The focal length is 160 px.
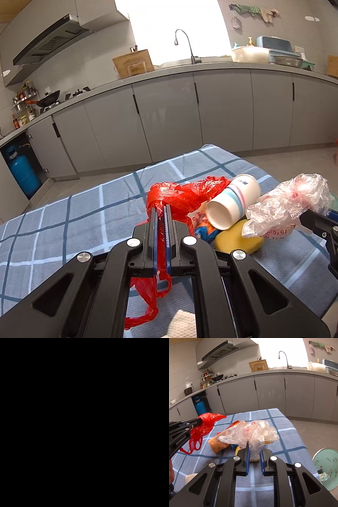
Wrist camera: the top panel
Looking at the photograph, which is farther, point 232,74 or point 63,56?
point 63,56

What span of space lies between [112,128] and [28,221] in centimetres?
97.6

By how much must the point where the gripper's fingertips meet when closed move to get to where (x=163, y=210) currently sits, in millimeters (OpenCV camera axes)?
(5, -6, -14)

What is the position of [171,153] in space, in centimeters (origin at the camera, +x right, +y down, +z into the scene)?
(1.8, -12.2, 128.4)

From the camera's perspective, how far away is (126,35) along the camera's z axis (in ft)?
3.838

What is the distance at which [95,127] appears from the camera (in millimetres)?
1179

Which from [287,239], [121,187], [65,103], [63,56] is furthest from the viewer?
[63,56]

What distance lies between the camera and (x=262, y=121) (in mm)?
1071

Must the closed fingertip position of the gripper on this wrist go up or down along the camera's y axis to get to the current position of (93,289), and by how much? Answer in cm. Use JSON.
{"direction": "down", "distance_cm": 1.7}

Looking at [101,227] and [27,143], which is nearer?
[101,227]

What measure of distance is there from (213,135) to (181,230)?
1.171 meters

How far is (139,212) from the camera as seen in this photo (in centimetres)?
31.6

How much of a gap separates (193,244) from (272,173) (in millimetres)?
1242

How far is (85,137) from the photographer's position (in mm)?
1227

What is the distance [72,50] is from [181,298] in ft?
7.113

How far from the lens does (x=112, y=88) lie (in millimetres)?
1005

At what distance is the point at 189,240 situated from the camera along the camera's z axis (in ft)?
0.248

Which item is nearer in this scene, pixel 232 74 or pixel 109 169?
pixel 232 74

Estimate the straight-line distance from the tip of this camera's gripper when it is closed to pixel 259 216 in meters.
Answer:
0.097

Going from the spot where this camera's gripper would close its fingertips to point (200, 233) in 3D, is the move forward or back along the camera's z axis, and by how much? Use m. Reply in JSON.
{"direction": "forward", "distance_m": 0.098}

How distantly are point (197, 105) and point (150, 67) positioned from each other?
0.676m

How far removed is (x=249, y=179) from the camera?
245 millimetres

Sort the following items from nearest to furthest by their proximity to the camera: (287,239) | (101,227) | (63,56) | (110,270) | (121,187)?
(110,270) < (287,239) < (101,227) < (121,187) < (63,56)

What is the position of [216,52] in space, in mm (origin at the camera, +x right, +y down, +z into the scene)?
(496, -1157, 1235)

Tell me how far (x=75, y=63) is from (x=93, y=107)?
0.900 m

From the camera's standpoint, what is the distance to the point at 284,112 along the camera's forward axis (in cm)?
99.5

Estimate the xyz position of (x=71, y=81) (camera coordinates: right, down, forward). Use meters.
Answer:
(-1.112, -1.040, 1.413)
